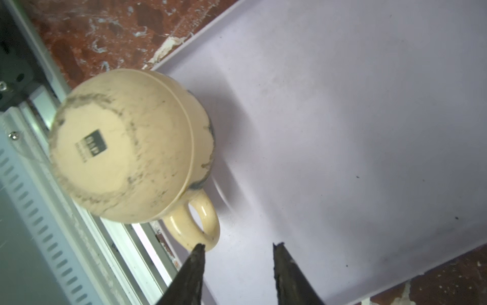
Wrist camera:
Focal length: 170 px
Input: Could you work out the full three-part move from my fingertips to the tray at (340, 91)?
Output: 0.097 meters to the right / 0.064 meters up / 0.102 meters forward.
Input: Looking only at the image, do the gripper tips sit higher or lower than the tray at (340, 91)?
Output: Lower.
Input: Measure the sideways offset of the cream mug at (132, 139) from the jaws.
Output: 0.052 meters to the left.
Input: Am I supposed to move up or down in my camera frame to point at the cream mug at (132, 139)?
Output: Up.
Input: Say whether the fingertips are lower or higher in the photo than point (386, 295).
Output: Higher.
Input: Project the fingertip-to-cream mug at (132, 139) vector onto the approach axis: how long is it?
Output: About 0.021 meters.
